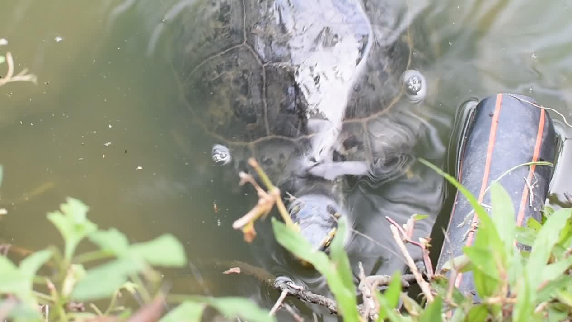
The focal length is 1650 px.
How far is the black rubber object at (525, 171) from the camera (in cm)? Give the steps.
Opposite edges: (465, 103), (445, 265)
Real span ≈ 20.3 cm
Apparent span = √((465 − 445)² + (265 − 103)²) = 163 px
Depth = focal length × real span / apparent span = 1650 × 20.3 / 163 = 205.5 cm
